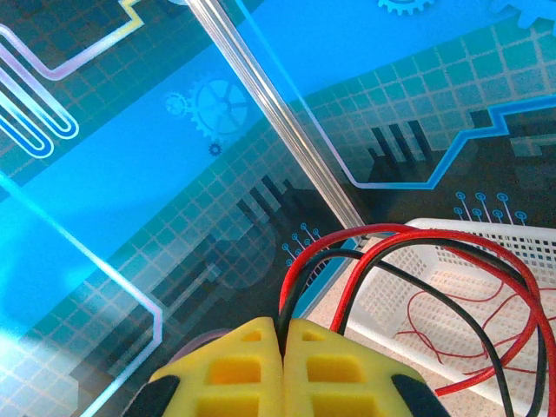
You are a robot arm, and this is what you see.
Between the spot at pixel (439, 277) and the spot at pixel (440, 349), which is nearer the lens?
spot at pixel (440, 349)
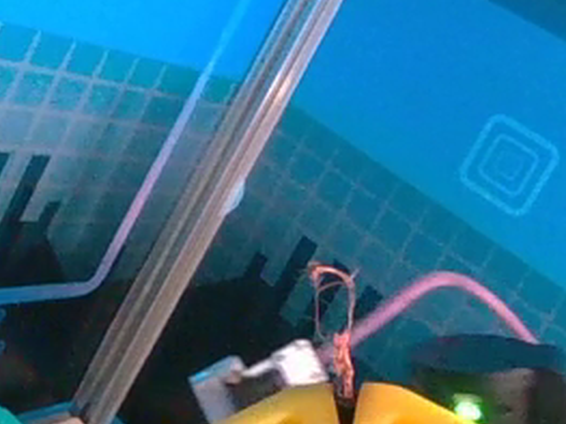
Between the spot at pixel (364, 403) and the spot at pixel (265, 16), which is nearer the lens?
spot at pixel (364, 403)
